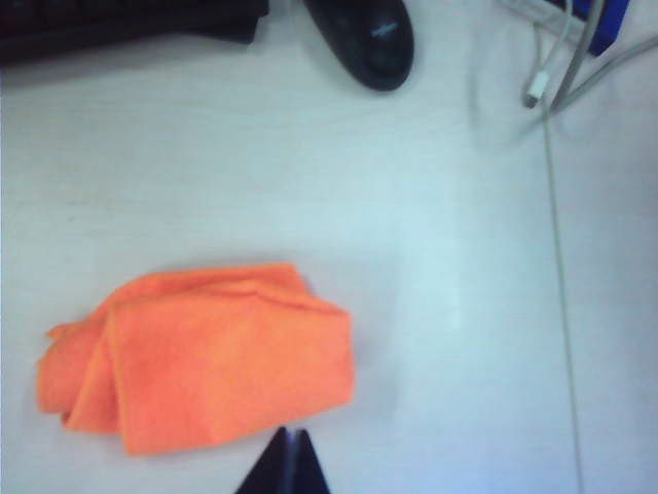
1. From where this photo was taken, how far away is the surface at [176, 295]?
approx. 252 mm
2. how far between the surface at [505, 228] and the surface at [185, 129]
approx. 238 mm
3. Tell me by how much the surface at [554, 37] is farther from the camera than the surface at [594, 385].
approx. 69 mm
4. How far into the scene is the surface at [17, 36], counting from the camera?
approx. 286 mm
5. Need depth of the surface at [185, 129] from the camera.
approx. 322 mm
6. camera to the surface at [220, 245] distance pls
approx. 307 mm
